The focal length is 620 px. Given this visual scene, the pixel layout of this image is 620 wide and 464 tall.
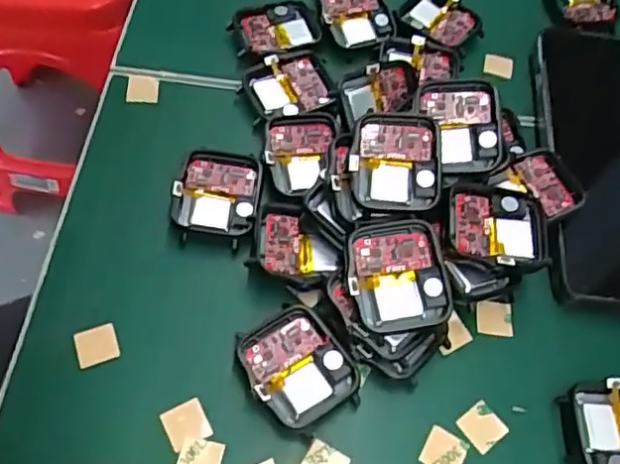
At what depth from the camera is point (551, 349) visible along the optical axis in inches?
10.32

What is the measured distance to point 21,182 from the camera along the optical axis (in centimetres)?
98.9

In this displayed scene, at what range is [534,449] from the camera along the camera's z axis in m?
0.240

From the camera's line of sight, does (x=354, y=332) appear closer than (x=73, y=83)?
Yes

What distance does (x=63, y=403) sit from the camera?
23.8 centimetres

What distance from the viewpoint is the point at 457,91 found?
27.4 cm

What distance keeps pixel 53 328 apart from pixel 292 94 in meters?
0.156

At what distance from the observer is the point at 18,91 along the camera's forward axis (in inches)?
46.52

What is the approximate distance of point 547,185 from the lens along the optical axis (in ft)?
0.929

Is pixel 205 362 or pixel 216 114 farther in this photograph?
pixel 216 114

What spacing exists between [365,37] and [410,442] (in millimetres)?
212

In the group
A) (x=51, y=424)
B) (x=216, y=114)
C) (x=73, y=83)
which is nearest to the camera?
(x=51, y=424)

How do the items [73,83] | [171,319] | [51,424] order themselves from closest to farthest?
[51,424] < [171,319] < [73,83]

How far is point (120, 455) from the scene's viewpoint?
0.231 m

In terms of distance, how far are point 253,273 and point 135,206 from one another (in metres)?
0.065

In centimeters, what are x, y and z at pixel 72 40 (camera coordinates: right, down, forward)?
(-29.3, -23.7, 76.9)

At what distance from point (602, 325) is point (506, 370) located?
51 millimetres

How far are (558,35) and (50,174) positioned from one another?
32.85 inches

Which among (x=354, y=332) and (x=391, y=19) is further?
(x=391, y=19)

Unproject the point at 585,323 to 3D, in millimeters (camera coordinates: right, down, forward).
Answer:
(120, 40, 270)

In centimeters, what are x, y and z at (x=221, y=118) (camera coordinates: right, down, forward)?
(-4.4, -5.7, 31.2)

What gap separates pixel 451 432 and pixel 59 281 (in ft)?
0.568

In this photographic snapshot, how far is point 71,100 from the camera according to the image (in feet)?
3.859
